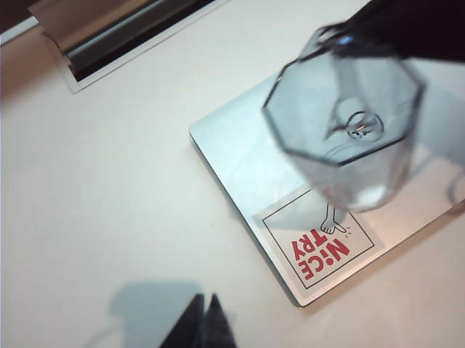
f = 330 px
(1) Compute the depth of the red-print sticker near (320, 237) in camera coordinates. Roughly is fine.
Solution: ~32 centimeters
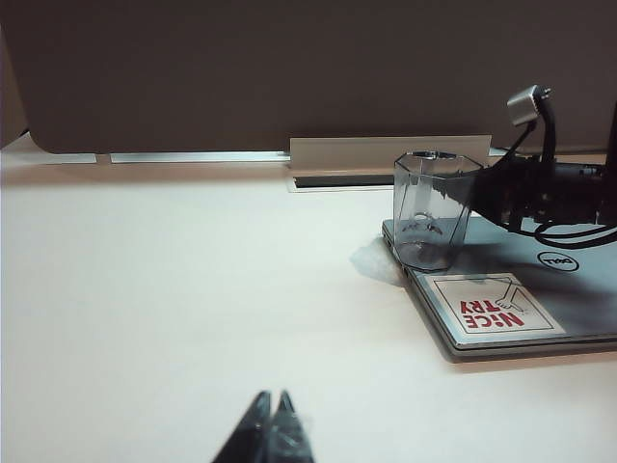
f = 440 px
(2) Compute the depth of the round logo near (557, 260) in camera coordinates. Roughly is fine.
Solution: ~47 centimeters
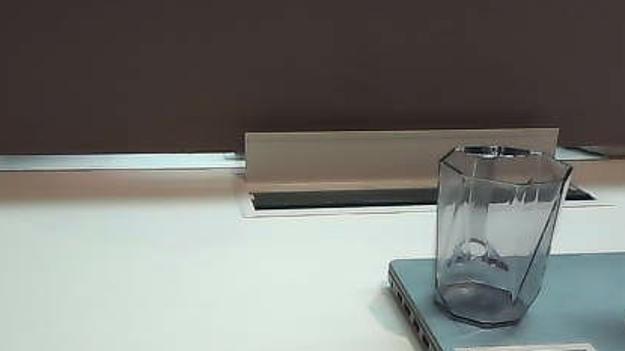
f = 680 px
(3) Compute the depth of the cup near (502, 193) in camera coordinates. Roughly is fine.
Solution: ~41 centimeters
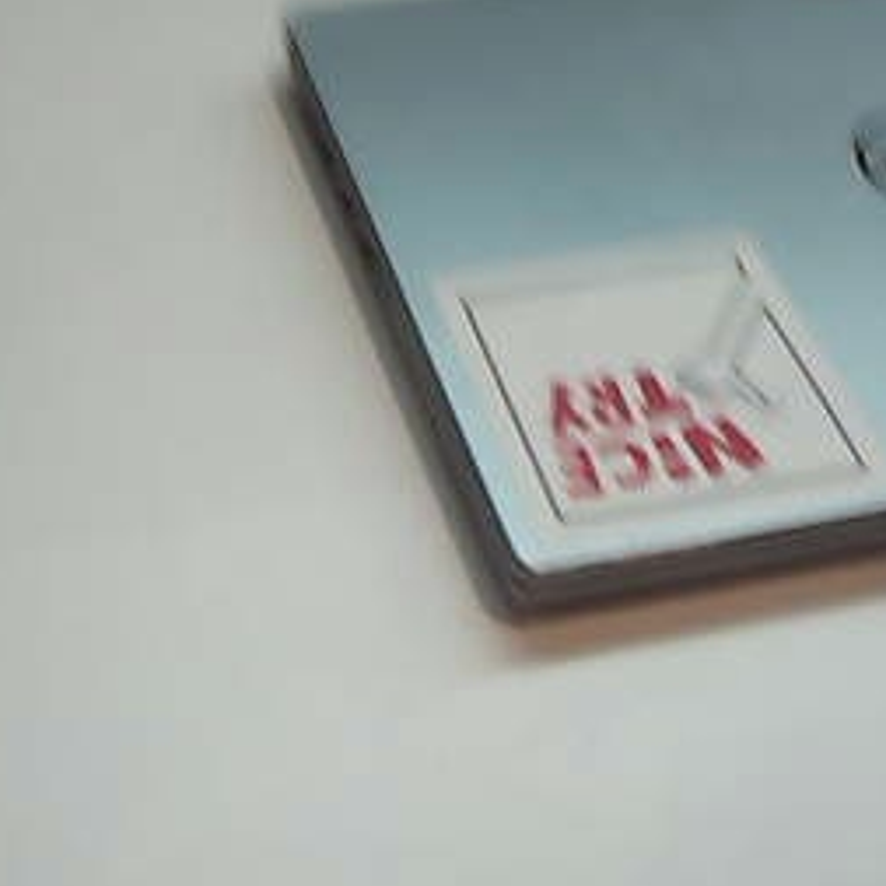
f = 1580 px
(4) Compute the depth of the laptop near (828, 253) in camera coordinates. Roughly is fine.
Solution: ~42 centimeters
